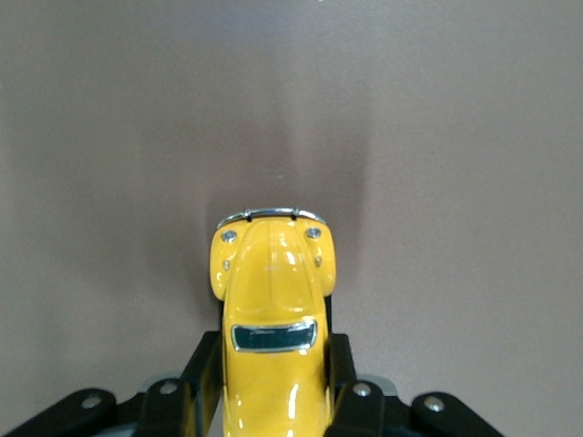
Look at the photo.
Tell me the distance from the camera to the car at x=272, y=322.
A: 8.1 centimetres B: 2.8 centimetres C: 13.7 centimetres D: 4.8 centimetres
Answer: C
Which object lies further away from the lens, the spot at x=360, y=348 or the spot at x=254, y=330?
A: the spot at x=360, y=348 B: the spot at x=254, y=330
Answer: A
Taking 4 centimetres as the threshold, is the spot at x=422, y=400 beyond it from the camera?
A: No B: Yes
Answer: B
Distance of the spot at x=153, y=279 from the lens?
A: 35.9 centimetres B: 16.7 centimetres C: 7.8 centimetres
Answer: B
How far away does the spot at x=213, y=167 sit from the point where this was shot?
A: 8.1 centimetres B: 16.0 centimetres
Answer: B
For this image, determine the depth of the spot at x=428, y=167.
A: 26.4 centimetres B: 16.3 centimetres
Answer: B
Judge whether the spot at x=374, y=32 lies more than 30 centimetres away from the camera.
A: No B: Yes
Answer: A
